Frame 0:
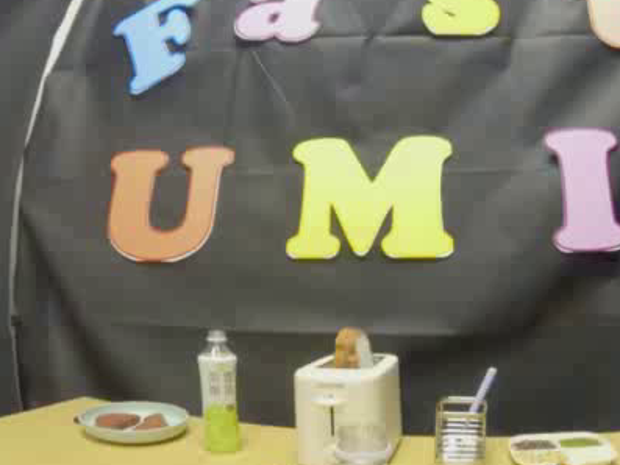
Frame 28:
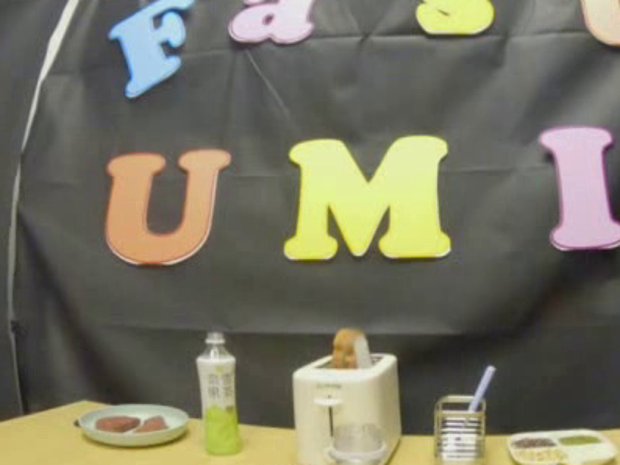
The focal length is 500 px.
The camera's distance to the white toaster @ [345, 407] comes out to 64 cm.
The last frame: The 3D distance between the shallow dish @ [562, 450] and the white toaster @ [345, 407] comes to 33 cm.
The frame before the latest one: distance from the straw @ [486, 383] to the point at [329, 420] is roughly 27 cm
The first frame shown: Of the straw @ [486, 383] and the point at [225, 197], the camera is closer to the straw @ [486, 383].
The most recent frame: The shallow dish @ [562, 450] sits 59 cm from the camera.
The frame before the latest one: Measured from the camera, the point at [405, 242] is 95 cm away.
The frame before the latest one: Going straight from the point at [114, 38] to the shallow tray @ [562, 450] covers 156 cm.
